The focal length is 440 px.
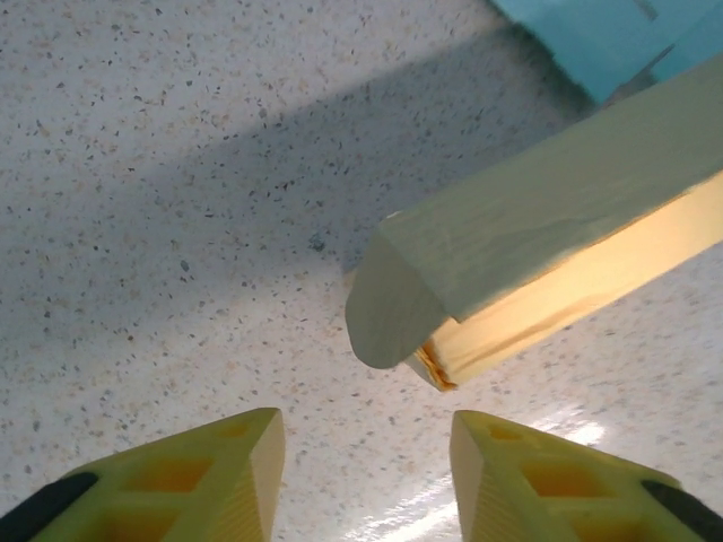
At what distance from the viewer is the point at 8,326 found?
197 mm

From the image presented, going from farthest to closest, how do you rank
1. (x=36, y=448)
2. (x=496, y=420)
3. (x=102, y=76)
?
(x=102, y=76) → (x=36, y=448) → (x=496, y=420)

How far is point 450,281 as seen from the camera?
10.3cm

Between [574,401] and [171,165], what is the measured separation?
0.236 meters

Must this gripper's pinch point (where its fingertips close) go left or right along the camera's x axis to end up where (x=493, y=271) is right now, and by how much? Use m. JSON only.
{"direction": "right", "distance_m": 0.029}

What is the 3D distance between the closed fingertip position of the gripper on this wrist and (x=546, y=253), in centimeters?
5.6

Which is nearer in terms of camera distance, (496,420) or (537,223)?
(496,420)

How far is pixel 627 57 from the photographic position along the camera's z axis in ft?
0.817

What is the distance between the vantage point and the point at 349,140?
0.741ft

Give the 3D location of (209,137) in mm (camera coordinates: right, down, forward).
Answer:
(-75, -66, 217)

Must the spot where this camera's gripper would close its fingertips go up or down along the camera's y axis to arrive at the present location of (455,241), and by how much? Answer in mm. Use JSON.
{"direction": "up", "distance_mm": 42}

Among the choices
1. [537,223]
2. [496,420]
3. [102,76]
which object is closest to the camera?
[496,420]

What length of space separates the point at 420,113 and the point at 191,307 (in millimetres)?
152

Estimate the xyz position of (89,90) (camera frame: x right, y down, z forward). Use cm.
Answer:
(-13.3, -8.8, 21.2)

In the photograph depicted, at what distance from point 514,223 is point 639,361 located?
0.176 meters

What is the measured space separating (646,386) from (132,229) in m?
0.274

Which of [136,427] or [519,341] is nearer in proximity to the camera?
[519,341]

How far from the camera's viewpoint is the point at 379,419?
0.213 meters

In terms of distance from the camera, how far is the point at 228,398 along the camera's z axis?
0.206 meters

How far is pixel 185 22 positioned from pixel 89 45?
0.048 metres

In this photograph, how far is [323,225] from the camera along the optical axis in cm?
22.0

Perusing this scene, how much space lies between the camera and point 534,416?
0.223 m

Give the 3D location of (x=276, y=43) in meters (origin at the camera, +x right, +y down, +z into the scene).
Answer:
(-0.044, -0.118, 0.226)

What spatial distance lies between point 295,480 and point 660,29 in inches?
12.54

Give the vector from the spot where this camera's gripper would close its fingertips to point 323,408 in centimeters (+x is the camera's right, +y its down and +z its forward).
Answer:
(-1.9, 3.2, 11.8)

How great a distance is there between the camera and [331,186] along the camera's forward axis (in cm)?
22.2

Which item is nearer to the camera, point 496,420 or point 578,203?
point 496,420
